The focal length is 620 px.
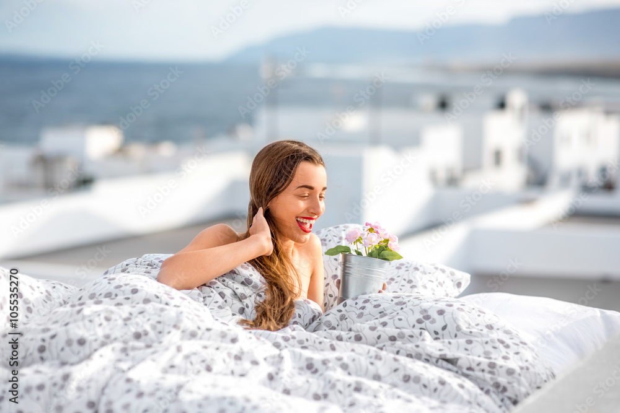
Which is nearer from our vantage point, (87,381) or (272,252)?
(87,381)

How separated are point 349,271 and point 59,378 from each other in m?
0.92

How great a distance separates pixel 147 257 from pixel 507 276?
4.47m

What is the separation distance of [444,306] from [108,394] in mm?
901

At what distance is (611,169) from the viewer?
697 inches

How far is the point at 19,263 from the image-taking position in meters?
5.05

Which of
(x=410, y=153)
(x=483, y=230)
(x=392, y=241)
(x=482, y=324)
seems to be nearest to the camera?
(x=482, y=324)

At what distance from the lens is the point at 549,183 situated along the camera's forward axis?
17.1 m

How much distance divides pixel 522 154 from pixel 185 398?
1858cm

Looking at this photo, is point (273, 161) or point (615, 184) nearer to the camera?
point (273, 161)

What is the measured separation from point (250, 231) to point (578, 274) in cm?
467

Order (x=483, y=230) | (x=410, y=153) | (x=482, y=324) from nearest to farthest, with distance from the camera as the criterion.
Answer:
(x=482, y=324) → (x=483, y=230) → (x=410, y=153)

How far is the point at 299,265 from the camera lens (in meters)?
2.05

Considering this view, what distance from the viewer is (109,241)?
671 centimetres

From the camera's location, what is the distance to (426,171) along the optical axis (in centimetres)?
1320

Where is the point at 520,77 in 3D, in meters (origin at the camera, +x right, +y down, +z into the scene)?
(8.49, -5.23, 24.94)

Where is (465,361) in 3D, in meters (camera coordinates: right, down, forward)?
(0.39, 0.39, 1.54)

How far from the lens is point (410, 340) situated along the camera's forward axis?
64.3 inches

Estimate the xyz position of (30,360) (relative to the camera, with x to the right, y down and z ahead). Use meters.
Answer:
(-0.67, 0.37, 1.47)

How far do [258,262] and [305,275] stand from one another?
0.19 metres

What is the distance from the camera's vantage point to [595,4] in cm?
1541

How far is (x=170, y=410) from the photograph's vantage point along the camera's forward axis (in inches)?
49.8

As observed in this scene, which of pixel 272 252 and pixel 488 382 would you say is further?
pixel 272 252
